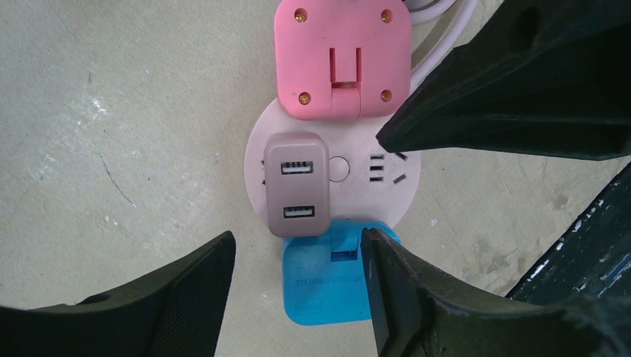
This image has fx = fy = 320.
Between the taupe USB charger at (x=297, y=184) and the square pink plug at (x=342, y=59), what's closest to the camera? the taupe USB charger
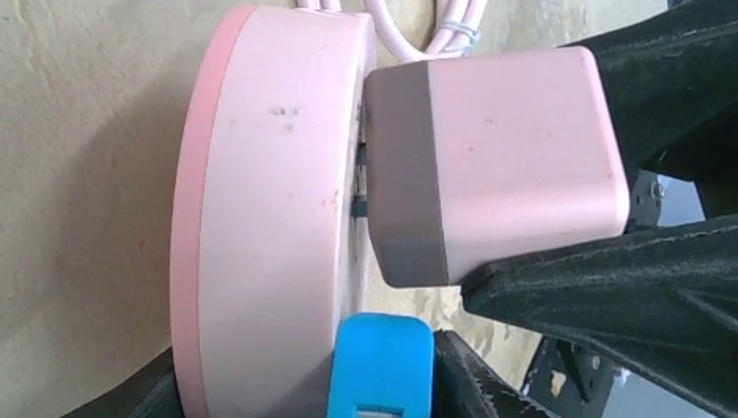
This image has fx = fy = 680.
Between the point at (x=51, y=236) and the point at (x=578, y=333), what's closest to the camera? the point at (x=578, y=333)
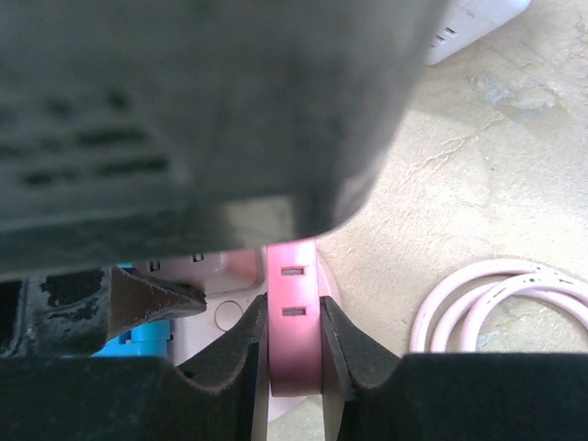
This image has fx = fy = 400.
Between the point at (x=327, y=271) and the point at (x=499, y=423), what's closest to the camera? the point at (x=499, y=423)
